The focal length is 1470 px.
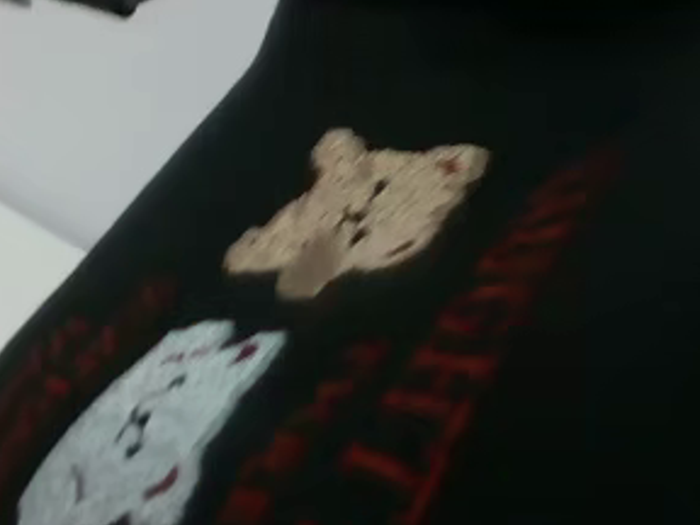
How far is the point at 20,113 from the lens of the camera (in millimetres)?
811

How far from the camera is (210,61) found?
2.667 ft

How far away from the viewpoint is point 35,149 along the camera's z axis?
32.28 inches

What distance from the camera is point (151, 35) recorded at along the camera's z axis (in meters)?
0.803
